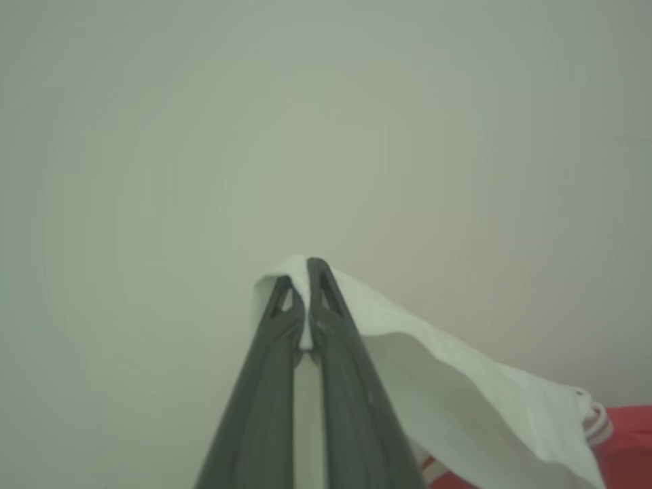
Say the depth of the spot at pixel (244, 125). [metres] Roughly 0.283 m from the viewpoint.
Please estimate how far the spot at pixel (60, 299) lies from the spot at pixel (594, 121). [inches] Roughly 21.1 in.
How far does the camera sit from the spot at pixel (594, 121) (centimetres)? It's about 38.1 cm away.
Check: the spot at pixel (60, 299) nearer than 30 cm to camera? yep
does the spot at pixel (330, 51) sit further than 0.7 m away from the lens nope
